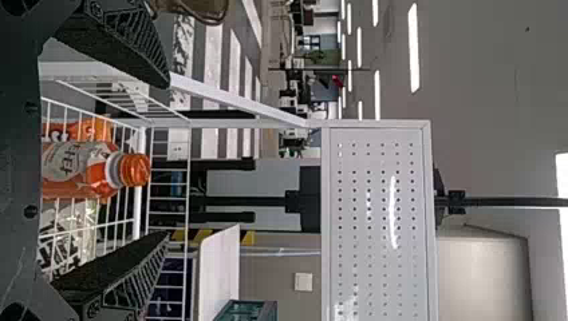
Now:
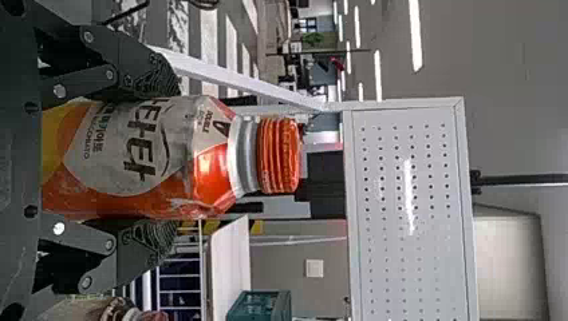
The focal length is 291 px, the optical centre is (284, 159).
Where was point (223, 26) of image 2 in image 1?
[227, 40]
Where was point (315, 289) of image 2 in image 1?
[303, 303]
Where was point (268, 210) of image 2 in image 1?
[259, 221]
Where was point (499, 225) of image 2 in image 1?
[486, 246]
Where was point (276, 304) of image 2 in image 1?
[261, 313]
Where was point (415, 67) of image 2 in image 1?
[413, 89]
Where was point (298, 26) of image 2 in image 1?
[301, 42]
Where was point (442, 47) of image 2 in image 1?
[439, 70]
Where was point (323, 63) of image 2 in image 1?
[324, 80]
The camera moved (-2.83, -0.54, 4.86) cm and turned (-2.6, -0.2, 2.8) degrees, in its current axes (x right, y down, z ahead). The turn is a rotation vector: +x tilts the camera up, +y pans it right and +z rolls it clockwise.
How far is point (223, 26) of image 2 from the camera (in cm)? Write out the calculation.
Match in image 1: (227, 40)
Lens distortion: small
With the camera's turn undone = (227, 40) rotated by (2.6, 0.2, -2.8) degrees = (221, 27)
Parallax in x = 221 - 223 = -2 px, too small to triangulate
Estimated depth ≈ 392.1 cm
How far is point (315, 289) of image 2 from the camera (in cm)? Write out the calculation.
Match in image 1: (303, 303)
Lens distortion: small
With the camera's turn undone = (303, 303) rotated by (2.6, 0.2, -2.8) degrees = (310, 286)
Parallax in x = 310 - 315 = -5 px, too small to triangulate
Estimated depth ≈ 204.7 cm
